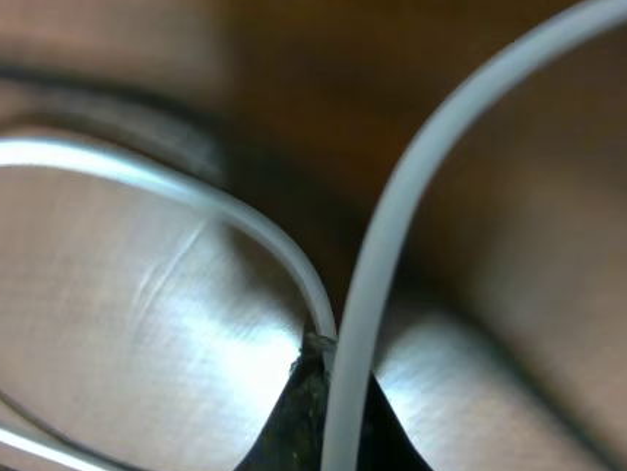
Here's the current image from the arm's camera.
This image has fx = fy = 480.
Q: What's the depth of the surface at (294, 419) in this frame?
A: 0.069 metres
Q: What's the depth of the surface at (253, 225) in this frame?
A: 0.089 metres
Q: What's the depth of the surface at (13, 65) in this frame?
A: 0.080 metres
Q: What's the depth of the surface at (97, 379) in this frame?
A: 0.110 metres
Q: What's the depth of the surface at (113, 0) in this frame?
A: 0.074 metres
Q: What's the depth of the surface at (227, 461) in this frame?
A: 0.118 metres
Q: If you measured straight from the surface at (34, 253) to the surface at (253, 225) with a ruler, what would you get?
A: 0.046 metres
